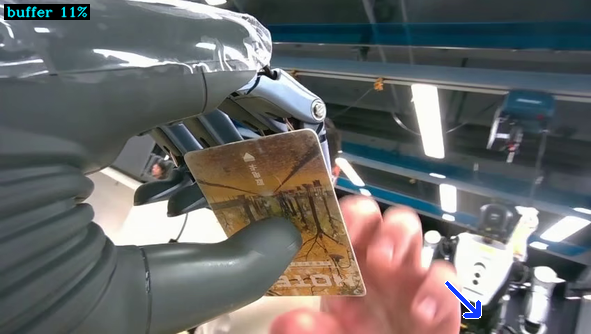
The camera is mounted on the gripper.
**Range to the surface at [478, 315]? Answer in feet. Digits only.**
5.4

